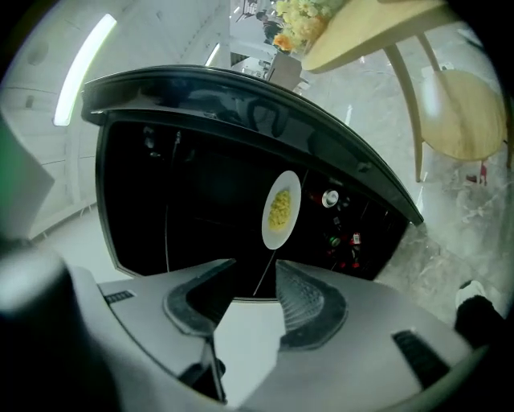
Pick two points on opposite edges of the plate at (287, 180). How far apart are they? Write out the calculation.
Real size ≈ 14.6 cm
Edges: (271, 249), (291, 171)
Size in pixels = √((291 - 271)² + (249 - 171)²) = 81 px
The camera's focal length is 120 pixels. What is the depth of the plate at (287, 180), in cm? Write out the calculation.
Distance = focal length · real size / size in pixels = 120 · 14.6 / 81 = 21.6 cm
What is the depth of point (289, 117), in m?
0.100
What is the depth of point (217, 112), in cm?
9.8
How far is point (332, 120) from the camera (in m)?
0.100
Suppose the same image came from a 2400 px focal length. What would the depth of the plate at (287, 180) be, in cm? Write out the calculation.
Distance = focal length · real size / size in pixels = 2400 · 14.6 / 81 = 432.6 cm
